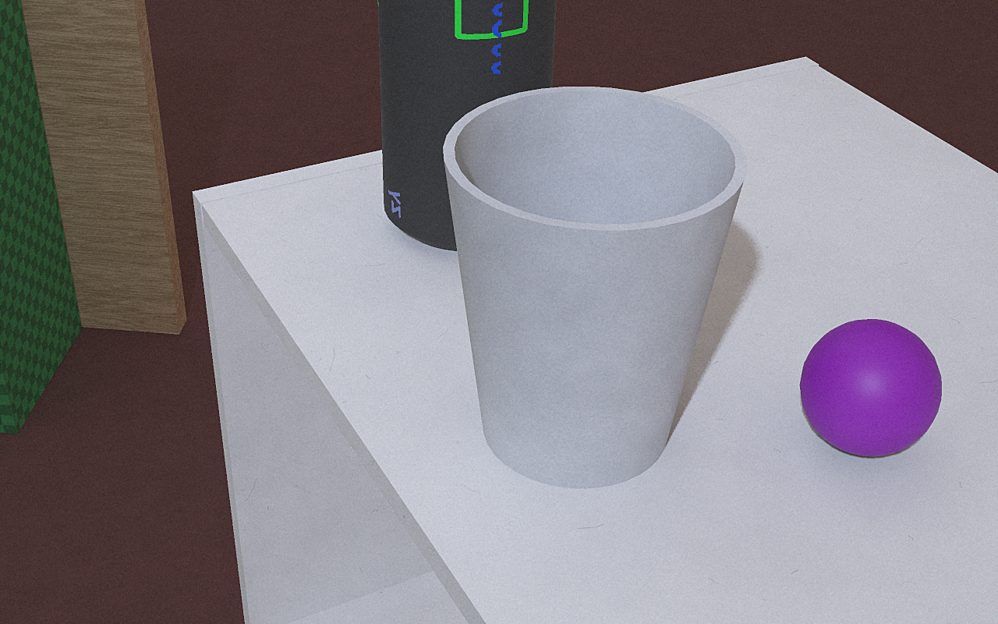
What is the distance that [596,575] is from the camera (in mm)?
356

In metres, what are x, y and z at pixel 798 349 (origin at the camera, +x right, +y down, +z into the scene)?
(0.098, 0.012, 0.442)

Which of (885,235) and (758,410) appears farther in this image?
(885,235)

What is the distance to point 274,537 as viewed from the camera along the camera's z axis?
61.8cm

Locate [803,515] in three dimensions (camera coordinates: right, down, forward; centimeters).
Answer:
(8.5, 5.7, 37.6)

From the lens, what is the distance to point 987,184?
53.6cm

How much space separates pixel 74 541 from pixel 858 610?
215.4 cm

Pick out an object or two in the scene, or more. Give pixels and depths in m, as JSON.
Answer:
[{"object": "ball", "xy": [871, 388], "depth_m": 0.373}]

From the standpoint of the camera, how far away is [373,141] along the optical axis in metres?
3.54

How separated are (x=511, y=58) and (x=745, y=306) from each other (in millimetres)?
115

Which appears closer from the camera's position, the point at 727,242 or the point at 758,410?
the point at 758,410

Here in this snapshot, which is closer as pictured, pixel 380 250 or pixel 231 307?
pixel 380 250

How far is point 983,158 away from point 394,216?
3.35 m

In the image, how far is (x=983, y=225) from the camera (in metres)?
0.51

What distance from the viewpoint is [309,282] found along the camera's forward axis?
1.532ft

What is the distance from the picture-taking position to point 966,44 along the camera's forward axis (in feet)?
13.63

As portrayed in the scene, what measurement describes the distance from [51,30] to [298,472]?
6.761ft

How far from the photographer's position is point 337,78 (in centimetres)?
385.5
